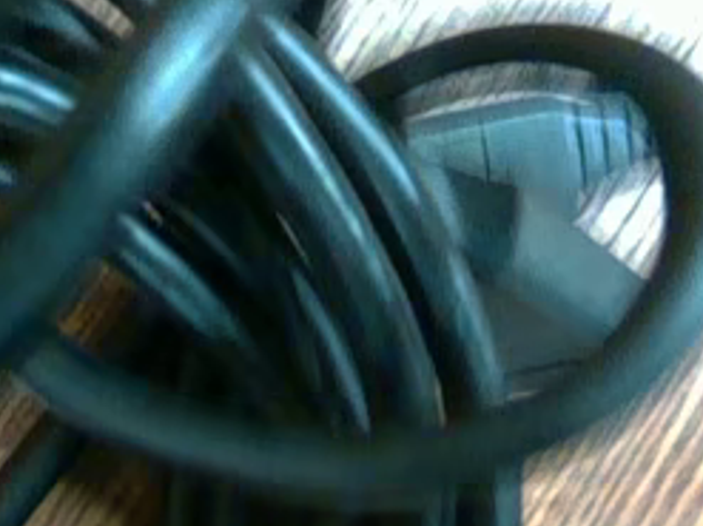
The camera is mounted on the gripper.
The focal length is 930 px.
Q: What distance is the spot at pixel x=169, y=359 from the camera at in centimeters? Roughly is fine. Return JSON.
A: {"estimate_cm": 9}
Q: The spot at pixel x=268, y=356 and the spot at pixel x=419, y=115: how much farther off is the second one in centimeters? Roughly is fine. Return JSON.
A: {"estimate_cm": 2}
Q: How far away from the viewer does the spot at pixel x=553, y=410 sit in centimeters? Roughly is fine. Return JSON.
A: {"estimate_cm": 7}
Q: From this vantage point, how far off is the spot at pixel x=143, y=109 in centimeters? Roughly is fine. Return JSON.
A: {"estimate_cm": 6}
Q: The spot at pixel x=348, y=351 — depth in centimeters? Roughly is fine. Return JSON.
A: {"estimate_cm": 8}
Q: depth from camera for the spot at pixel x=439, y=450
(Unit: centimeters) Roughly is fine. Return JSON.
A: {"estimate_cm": 7}
